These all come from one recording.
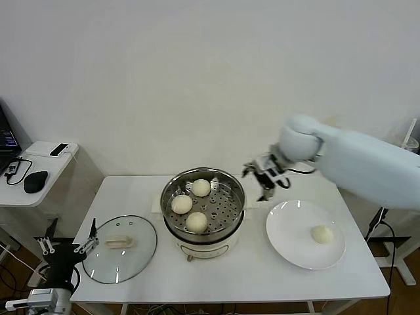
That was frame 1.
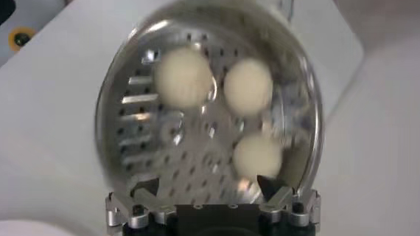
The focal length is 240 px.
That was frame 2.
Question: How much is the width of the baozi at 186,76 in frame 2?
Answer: Around 7.1 centimeters, I'd say.

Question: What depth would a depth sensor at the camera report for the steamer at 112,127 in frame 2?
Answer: It's roughly 29.5 centimeters from the lens.

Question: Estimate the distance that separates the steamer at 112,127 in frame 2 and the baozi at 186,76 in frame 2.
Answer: About 10.9 centimeters apart.

